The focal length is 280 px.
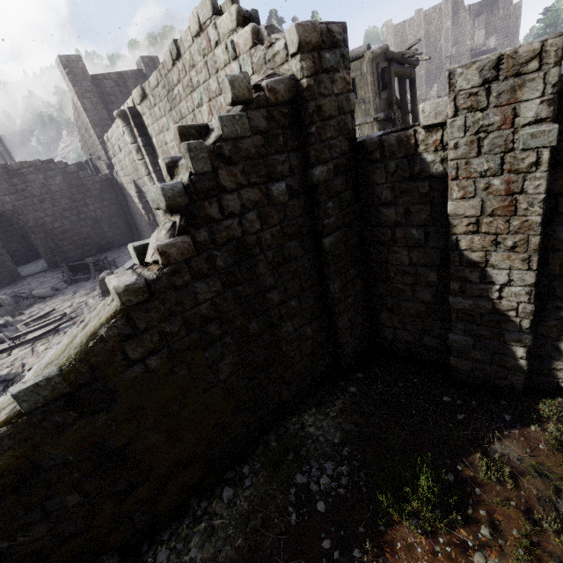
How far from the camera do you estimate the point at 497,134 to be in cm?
431

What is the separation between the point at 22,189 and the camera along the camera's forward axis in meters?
17.3

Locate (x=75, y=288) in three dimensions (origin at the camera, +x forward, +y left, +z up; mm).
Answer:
(13562, 9939, -360)

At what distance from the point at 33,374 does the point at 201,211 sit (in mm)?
3327

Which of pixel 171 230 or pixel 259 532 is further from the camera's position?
pixel 259 532

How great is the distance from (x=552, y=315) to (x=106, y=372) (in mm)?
7861

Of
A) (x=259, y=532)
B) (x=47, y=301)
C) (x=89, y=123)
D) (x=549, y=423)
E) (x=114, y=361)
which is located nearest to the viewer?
(x=114, y=361)

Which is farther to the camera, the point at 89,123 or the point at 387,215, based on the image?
the point at 89,123

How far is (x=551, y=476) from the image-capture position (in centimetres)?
464

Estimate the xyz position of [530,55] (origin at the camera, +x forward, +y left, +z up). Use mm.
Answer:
(3766, -3336, 3018)

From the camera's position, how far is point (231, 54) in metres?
6.21

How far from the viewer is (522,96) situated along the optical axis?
157 inches

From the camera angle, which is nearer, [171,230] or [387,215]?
[171,230]

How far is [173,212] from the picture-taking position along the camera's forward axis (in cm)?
463

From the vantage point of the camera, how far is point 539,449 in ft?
16.7

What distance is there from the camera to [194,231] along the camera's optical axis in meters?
4.59

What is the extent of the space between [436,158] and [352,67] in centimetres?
1162

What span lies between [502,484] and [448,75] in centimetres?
669

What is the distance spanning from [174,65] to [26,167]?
15.6 meters

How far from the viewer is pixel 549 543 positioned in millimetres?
3965

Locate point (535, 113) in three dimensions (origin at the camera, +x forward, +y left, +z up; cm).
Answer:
(399, -359, 239)

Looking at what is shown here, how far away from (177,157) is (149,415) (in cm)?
428

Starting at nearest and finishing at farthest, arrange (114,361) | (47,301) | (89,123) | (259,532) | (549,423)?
(114,361) → (259,532) → (549,423) → (47,301) → (89,123)
